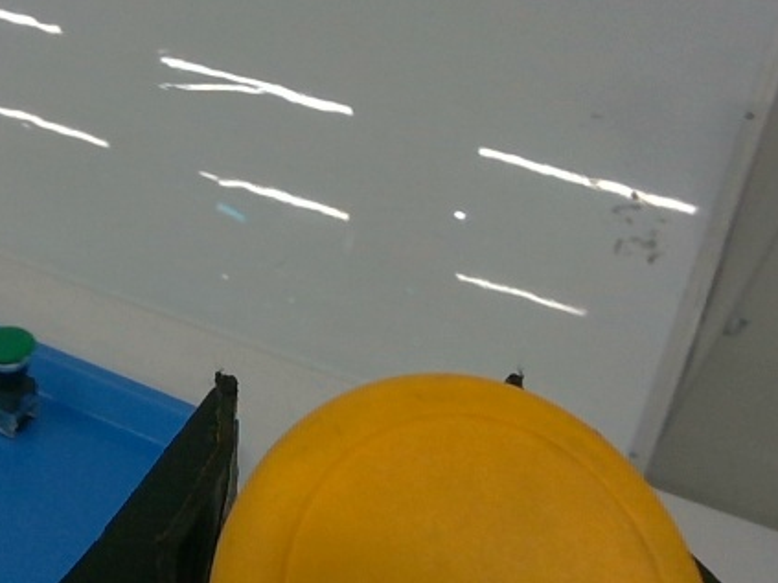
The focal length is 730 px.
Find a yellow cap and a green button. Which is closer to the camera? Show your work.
Yellow cap: pixel (438, 523), depth ≈ 6.3 cm
Green button: pixel (10, 344), depth ≈ 51.4 cm
Comparison: 6.3 < 51.4
Answer: yellow cap
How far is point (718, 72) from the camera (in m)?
0.62
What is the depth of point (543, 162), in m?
0.66
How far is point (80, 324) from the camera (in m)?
0.68
